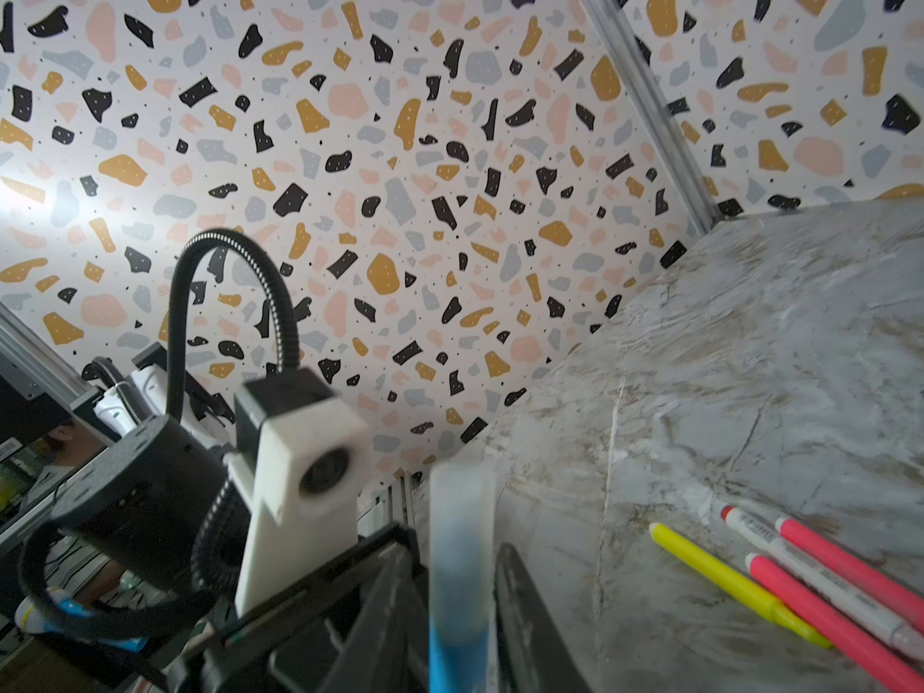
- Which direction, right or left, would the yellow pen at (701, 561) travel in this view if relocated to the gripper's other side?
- Left
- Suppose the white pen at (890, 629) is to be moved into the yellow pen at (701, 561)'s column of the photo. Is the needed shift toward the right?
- No
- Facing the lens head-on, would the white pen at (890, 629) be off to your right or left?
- Left
